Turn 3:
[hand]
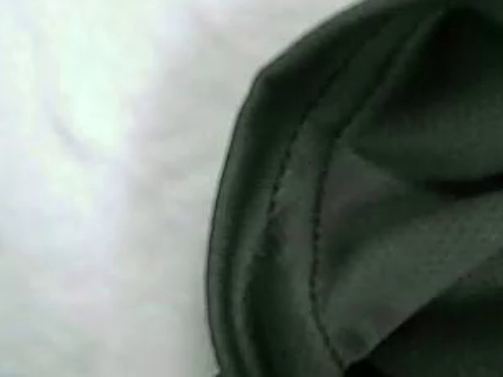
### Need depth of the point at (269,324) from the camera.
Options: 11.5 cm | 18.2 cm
11.5 cm

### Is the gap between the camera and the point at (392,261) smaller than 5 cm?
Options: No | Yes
No

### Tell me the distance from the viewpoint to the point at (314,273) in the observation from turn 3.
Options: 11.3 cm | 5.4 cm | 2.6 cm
11.3 cm

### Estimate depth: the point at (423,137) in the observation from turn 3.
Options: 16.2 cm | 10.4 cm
10.4 cm

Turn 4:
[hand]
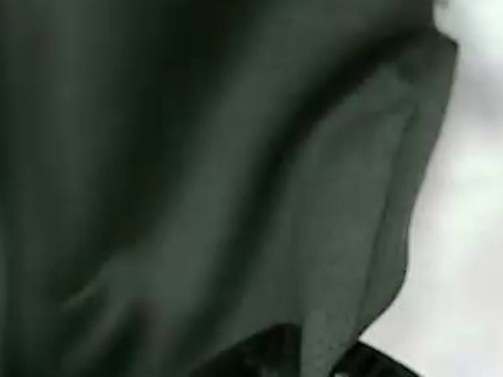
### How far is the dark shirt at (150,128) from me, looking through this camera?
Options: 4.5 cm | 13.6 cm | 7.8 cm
13.6 cm

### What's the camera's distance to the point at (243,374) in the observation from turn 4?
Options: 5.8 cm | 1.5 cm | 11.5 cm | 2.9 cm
11.5 cm

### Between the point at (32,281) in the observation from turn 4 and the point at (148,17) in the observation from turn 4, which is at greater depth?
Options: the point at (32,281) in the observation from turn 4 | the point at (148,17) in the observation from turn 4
the point at (32,281) in the observation from turn 4

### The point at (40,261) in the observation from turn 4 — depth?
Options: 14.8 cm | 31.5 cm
14.8 cm

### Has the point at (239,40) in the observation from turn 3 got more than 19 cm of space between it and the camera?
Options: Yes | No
No

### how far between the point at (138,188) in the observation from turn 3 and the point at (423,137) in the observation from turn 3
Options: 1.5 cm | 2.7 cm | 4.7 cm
4.7 cm

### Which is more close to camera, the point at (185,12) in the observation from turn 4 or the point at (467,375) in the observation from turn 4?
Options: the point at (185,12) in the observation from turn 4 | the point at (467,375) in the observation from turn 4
the point at (185,12) in the observation from turn 4

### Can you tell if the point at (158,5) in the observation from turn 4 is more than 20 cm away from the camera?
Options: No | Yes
No

